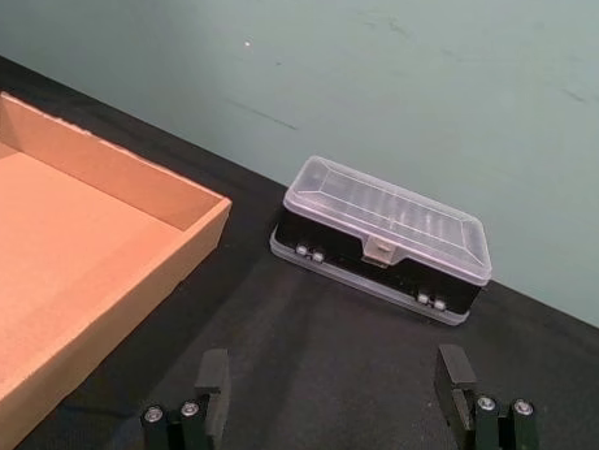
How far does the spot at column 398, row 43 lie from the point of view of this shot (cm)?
65 centimeters
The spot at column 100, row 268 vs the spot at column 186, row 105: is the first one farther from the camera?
no
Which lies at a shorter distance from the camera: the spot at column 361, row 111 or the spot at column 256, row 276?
the spot at column 256, row 276
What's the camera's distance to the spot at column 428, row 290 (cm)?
37 centimeters
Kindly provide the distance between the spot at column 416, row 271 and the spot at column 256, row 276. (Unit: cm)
11 centimeters
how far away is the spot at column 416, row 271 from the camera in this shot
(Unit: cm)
37 centimeters
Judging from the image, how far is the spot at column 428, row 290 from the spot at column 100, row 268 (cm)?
22 centimeters
